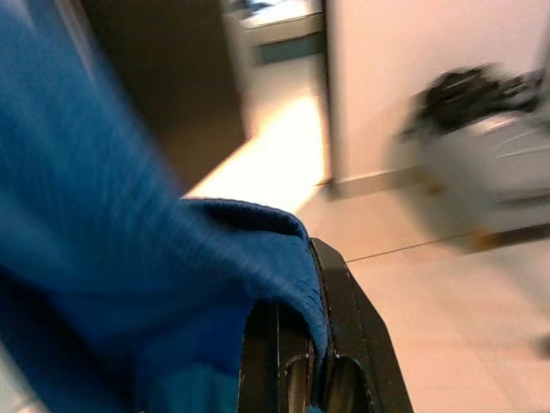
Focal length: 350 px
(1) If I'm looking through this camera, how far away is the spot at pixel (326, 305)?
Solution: 7.1 centimeters
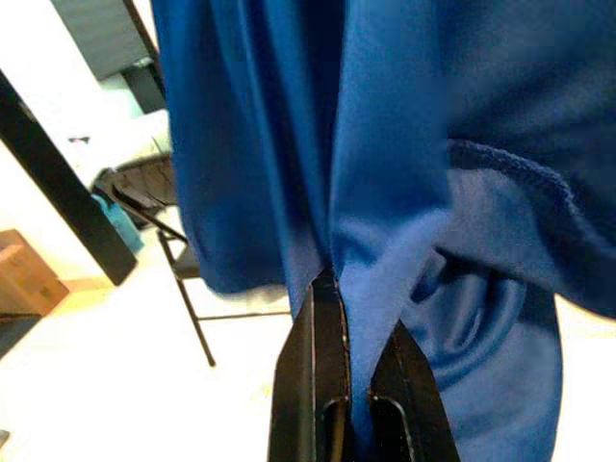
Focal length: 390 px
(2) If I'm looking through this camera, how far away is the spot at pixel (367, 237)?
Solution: 8.4 centimeters
